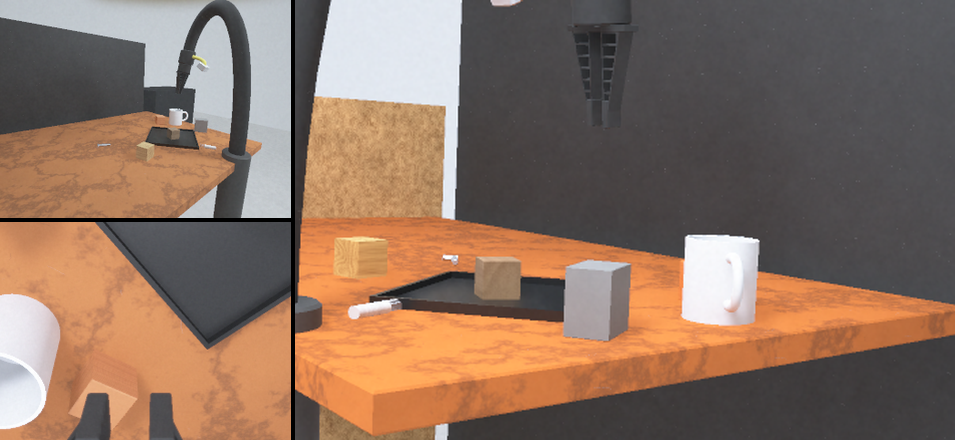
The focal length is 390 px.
viewer distance to the tray at <225, 234> = 30.1 cm
the surface at <248, 285> depth estimate = 32.6 cm
the surface at <265, 363> or the surface at <32, 228> farther away = the surface at <265, 363>
camera range to the surface at <185, 422> = 41.3 cm
